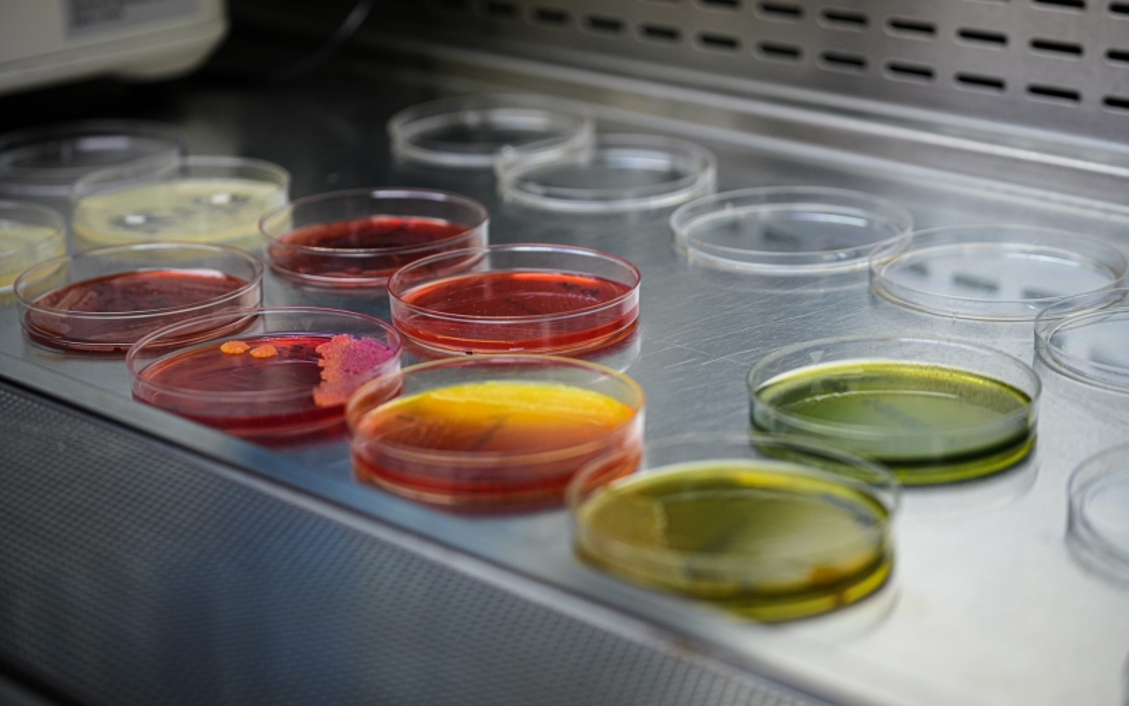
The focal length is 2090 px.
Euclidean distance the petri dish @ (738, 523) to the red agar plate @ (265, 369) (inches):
7.5
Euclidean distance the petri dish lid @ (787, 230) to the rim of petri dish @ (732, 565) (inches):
12.1
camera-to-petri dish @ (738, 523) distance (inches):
22.4
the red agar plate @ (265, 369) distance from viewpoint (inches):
27.0
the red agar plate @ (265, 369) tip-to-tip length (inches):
3.4
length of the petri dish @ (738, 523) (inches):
3.5
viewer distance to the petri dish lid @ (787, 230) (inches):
32.3
